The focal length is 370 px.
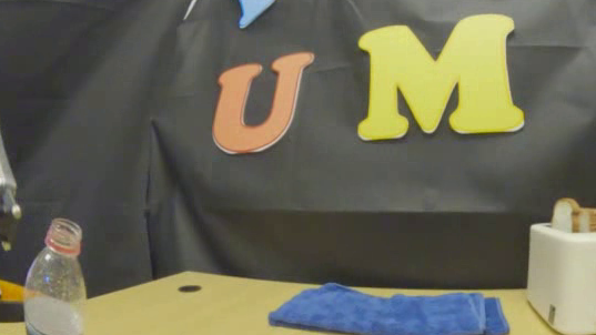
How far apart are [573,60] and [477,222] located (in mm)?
453

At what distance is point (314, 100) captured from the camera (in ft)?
3.029

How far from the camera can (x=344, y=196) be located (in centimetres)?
84.0

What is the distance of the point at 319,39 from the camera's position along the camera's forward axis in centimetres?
95.4

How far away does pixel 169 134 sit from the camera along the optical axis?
1.178m

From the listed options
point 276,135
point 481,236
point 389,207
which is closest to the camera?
point 481,236

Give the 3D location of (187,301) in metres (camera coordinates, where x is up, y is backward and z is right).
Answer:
(-0.312, -0.750, -0.269)

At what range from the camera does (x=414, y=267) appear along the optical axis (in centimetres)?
75.1

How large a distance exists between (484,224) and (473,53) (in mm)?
431

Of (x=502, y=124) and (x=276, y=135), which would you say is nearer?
(x=502, y=124)

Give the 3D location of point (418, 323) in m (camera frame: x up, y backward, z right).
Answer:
(-0.261, -0.475, 0.172)

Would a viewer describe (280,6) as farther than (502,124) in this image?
Yes

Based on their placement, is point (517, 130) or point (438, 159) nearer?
point (517, 130)

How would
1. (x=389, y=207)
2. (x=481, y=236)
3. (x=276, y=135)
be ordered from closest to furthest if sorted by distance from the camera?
(x=481, y=236), (x=389, y=207), (x=276, y=135)

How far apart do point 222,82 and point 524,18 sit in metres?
0.843

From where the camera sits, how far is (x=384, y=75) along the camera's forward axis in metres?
0.831

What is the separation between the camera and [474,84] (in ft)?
2.305

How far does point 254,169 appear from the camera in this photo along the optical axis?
0.993 metres

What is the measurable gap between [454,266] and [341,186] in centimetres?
33.1

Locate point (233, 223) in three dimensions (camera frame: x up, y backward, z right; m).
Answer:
(-0.168, -1.027, -0.187)

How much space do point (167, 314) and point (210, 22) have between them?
3.420ft

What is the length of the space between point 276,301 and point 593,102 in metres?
0.798

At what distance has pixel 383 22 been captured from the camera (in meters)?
0.858
